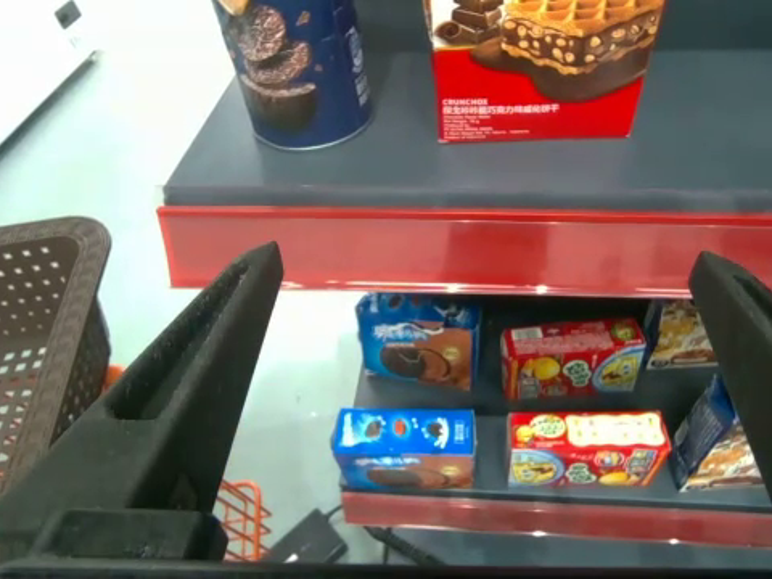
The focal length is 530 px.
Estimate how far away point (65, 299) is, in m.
0.26
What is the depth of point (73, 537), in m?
0.06
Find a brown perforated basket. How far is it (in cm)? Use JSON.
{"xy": [20, 351], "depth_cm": 33.8}
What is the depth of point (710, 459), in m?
0.45
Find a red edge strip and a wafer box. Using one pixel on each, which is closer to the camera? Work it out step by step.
Red edge strip: pixel (592, 521), depth: about 50.1 cm
Wafer box: pixel (537, 58), depth: about 21.9 cm
Comparison: 21.9 < 50.1
Closer: wafer box
